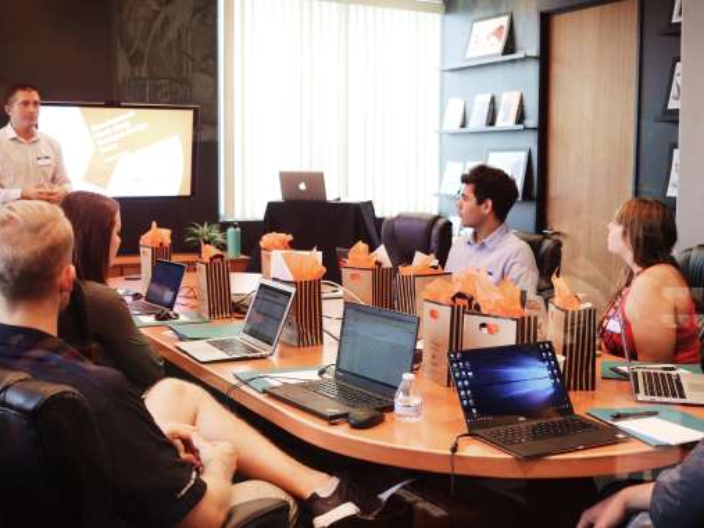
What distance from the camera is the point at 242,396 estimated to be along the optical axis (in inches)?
102

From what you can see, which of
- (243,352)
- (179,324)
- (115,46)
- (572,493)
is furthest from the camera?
(115,46)

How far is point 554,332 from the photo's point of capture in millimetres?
2541

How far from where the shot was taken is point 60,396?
1394 mm

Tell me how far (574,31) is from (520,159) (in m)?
1.00

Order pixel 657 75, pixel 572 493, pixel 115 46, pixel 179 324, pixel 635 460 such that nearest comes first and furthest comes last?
pixel 635 460
pixel 572 493
pixel 179 324
pixel 657 75
pixel 115 46

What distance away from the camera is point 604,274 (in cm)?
566

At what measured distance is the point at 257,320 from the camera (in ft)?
10.3

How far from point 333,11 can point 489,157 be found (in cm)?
177

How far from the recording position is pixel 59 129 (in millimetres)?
6280

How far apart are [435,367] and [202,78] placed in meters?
4.89

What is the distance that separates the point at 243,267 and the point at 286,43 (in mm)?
1893

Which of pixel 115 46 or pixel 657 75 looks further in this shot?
pixel 115 46

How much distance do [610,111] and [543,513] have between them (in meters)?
4.11

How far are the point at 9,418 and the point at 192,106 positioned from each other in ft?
18.6

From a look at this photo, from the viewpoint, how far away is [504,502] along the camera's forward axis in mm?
2486

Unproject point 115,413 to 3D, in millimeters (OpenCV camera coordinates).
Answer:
(-442, 279, 1703)

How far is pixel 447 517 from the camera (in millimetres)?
2496

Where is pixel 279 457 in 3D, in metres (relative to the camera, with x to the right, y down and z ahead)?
(-0.20, 0.53, 2.48)

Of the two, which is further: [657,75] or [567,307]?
[657,75]

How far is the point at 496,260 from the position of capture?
3.92 metres

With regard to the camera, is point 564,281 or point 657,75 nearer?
point 564,281

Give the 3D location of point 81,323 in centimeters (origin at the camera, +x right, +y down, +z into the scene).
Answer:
(-81, 18, 272)
